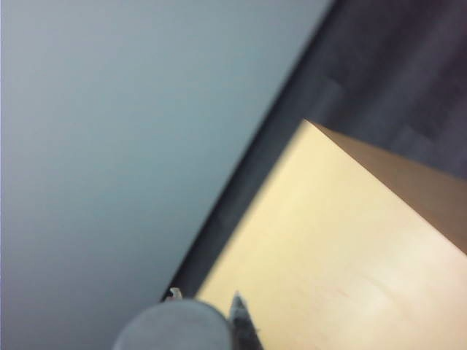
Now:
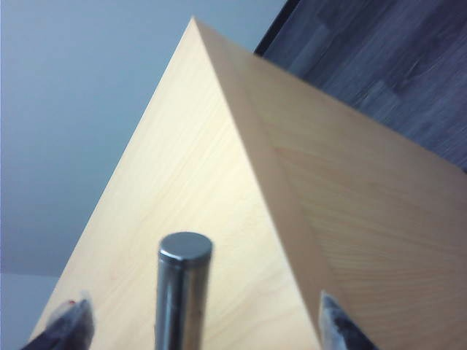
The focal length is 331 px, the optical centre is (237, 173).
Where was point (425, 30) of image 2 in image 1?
[442, 79]
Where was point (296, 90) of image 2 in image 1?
[405, 169]
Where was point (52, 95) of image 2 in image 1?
[86, 182]
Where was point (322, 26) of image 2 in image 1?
[332, 84]
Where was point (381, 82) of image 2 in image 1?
[407, 126]
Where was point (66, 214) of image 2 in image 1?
[97, 297]
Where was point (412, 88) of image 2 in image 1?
[442, 132]
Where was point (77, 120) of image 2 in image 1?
[109, 202]
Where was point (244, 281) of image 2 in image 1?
out of view
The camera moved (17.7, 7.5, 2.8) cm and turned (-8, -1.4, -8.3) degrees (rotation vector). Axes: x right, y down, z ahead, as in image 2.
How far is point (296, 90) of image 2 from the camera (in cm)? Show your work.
In image 1: (405, 169)
Lens distortion: small
Without the rotation = (405, 169) rotated by (8, 1.4, 8.3) degrees = (419, 148)
Parallax in x = 419 - 296 = 123 px
Pixels from centre = 419 - 237 = 182 px
Depth = (focal length · move right - pixels from centre · move ahead) / parallax = (331 · 17.7 - 182 · 2.8) / 123 = (5858.7 - 509.6) / 123 = 5349.1 / 123 = 43.5 cm
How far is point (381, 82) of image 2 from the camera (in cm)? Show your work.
In image 1: (407, 126)
Lens distortion: small
Without the rotation = (407, 126) rotated by (8, 1.4, 8.3) degrees = (430, 104)
Parallax in x = 430 - 381 = 49 px
Pixels from centre = 430 - 237 = 193 px
Depth = (focal length · move right - pixels from centre · move ahead) / parallax = (331 · 17.7 - 193 · 2.8) / 49 = (5858.7 - 540.4) / 49 = 5318.3 / 49 = 108.5 cm
